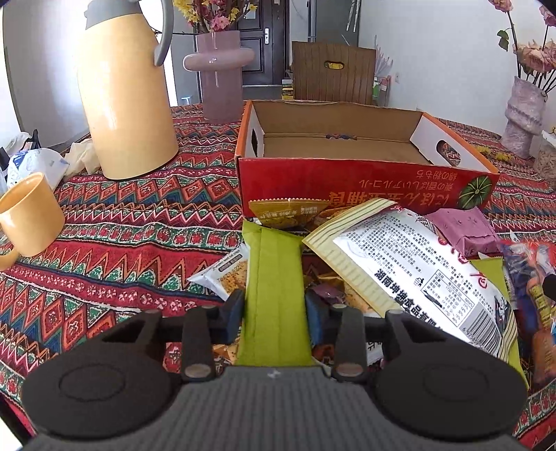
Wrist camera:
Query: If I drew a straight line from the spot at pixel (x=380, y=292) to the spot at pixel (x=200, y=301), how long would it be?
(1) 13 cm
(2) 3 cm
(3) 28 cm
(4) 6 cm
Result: (1) 13 cm
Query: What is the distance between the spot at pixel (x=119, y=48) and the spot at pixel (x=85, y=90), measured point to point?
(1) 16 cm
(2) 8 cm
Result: (2) 8 cm
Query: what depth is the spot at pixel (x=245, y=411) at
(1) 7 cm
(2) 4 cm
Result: (2) 4 cm
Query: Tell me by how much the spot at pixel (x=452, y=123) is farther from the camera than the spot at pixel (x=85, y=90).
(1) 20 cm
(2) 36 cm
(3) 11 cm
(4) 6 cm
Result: (2) 36 cm
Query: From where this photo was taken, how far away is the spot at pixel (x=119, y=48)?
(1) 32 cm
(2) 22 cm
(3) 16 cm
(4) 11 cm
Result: (2) 22 cm
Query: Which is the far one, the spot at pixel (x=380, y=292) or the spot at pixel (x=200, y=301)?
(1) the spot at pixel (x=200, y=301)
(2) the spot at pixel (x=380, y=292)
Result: (1) the spot at pixel (x=200, y=301)
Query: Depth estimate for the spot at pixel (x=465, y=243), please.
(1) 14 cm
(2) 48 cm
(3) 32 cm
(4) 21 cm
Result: (4) 21 cm
